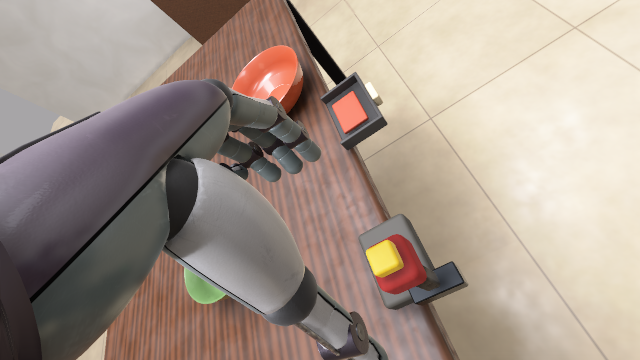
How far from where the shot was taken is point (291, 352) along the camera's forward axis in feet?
1.460

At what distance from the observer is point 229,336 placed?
1.690 feet

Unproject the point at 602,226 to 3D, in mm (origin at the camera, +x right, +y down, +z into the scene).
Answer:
(833, 137, 916)

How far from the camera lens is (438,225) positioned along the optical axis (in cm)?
116.9

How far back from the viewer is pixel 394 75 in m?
1.561

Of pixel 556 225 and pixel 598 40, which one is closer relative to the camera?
pixel 556 225

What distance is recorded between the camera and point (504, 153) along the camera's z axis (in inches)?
44.88

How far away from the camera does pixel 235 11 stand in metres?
2.785

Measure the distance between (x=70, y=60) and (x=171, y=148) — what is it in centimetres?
404.9

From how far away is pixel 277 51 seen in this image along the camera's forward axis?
662 mm

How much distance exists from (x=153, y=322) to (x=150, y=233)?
2.288 ft

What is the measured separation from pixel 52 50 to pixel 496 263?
4000 millimetres

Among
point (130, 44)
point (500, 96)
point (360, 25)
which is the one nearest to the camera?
point (500, 96)

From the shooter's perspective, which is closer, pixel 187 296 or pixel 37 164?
pixel 37 164

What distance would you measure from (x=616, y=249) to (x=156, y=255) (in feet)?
3.965

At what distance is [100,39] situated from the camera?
3.018m

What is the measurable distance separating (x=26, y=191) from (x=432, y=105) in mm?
1472

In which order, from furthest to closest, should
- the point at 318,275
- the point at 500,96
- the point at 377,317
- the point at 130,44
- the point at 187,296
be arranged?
1. the point at 130,44
2. the point at 500,96
3. the point at 187,296
4. the point at 318,275
5. the point at 377,317

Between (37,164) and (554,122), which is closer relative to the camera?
(37,164)

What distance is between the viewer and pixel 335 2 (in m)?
2.074

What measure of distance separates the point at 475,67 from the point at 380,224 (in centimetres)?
122.4

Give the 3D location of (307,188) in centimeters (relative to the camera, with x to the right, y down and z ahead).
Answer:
(-2.2, 1.5, 54.6)

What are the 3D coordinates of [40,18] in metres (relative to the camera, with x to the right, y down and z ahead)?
(-2.480, -1.433, 2.757)
